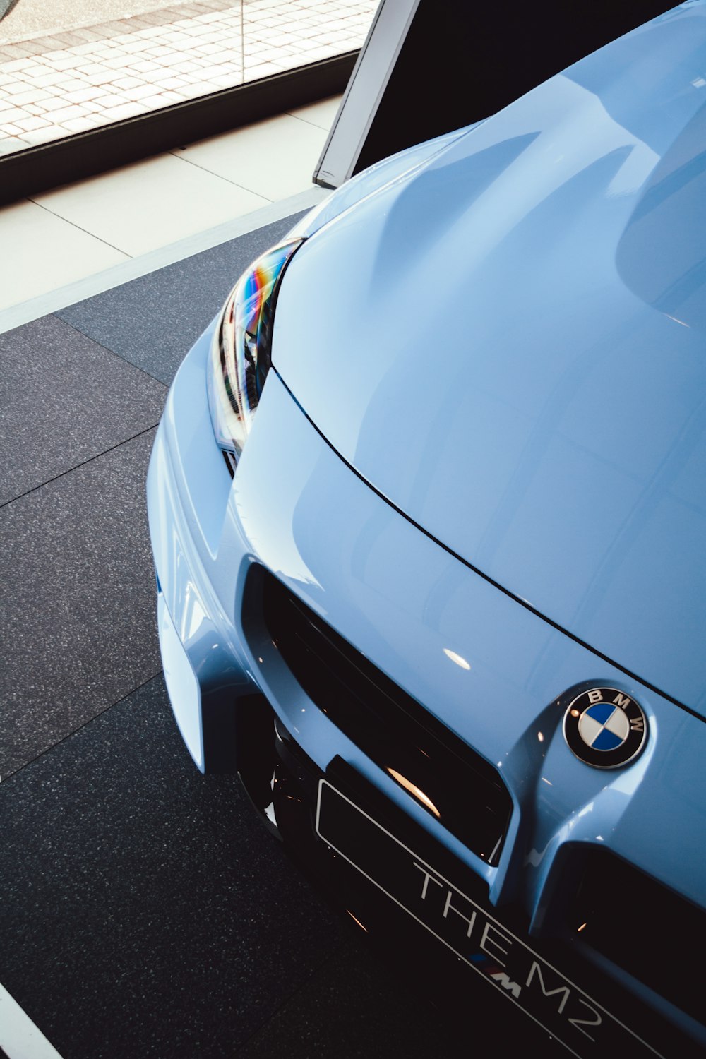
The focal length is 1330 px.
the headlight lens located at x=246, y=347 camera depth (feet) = 6
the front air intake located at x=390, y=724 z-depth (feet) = 5
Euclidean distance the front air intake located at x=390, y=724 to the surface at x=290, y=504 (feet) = 1
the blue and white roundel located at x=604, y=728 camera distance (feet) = 4
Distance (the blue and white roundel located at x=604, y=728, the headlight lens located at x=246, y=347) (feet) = 2
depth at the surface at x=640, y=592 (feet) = 4
